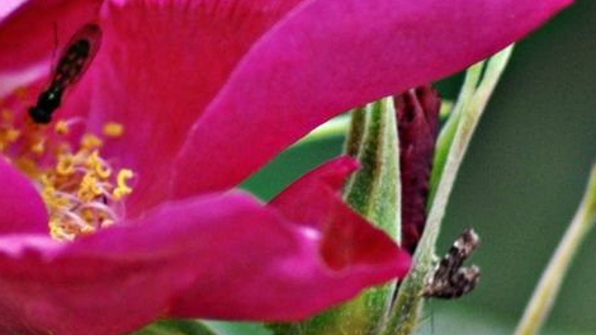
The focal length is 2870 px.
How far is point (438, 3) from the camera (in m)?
0.228
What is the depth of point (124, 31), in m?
0.273
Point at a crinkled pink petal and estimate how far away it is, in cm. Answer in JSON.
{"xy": [143, 275], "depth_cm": 21.7}
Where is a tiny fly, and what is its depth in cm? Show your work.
Location: (67, 72)
Edges: (34, 121), (97, 27)
Size in the image = sqrt((97 - 34)^2 + (121 - 27)^2) = 113 px
Physical size ≈ 1.1 cm
Distance = focal length * physical size / size in the image = 2870 * 1.1 / 113 = 27.9 cm
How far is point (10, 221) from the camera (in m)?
0.223
